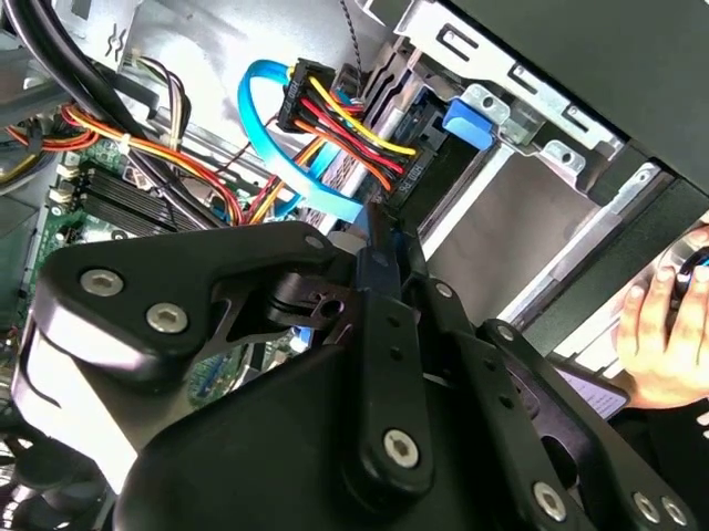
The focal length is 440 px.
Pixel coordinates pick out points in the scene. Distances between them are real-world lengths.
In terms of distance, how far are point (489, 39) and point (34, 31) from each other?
159 millimetres

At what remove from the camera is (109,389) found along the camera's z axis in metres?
0.07

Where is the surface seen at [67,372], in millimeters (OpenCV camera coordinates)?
(-46, 17, 69)

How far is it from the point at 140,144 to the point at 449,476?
0.644 feet

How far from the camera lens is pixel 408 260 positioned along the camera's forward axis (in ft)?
0.43

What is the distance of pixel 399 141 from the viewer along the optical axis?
0.16m

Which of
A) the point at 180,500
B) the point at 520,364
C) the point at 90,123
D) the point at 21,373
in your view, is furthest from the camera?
the point at 90,123

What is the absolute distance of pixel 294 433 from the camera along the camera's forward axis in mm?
67

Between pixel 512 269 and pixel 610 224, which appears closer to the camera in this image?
pixel 610 224

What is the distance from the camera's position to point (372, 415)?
67 millimetres

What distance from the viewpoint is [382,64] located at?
0.785ft

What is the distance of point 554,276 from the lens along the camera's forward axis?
0.547ft

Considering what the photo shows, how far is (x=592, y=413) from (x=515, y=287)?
109 mm

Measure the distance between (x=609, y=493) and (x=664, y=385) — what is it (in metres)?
0.40

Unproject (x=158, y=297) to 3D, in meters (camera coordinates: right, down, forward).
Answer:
(-0.033, 0.006, 0.074)

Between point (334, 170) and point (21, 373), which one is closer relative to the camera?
point (21, 373)

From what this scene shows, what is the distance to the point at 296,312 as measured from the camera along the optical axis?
11.0cm

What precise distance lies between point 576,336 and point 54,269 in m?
0.43

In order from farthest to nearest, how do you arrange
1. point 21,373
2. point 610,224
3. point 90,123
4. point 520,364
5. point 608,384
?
point 608,384 > point 90,123 > point 610,224 > point 520,364 > point 21,373

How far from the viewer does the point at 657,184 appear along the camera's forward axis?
14.6 cm

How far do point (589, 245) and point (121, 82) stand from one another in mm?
282

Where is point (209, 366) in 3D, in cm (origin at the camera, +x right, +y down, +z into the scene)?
(-12.9, 9.3, 39.3)

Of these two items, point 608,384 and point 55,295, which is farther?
point 608,384
